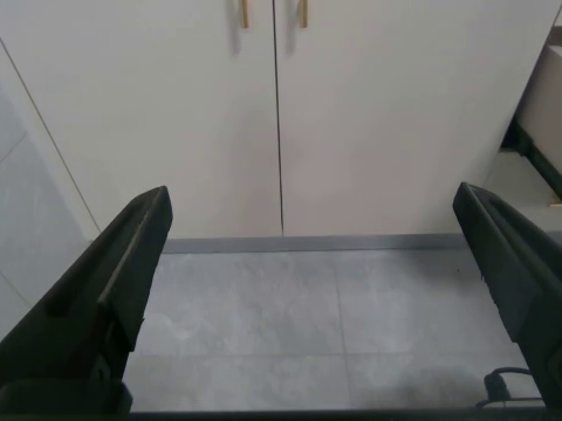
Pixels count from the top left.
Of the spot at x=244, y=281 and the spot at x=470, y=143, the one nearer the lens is the spot at x=470, y=143.
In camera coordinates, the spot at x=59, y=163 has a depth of 698 millimetres.
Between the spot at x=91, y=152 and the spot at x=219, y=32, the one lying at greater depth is the spot at x=91, y=152.
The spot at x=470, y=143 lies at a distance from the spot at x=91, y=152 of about 686 millimetres.
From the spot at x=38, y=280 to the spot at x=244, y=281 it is 410 millimetres.
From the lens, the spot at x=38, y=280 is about 692 millimetres away.
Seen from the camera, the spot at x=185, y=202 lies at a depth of 782 millimetres.
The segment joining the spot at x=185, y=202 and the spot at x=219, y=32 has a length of 348 millimetres.
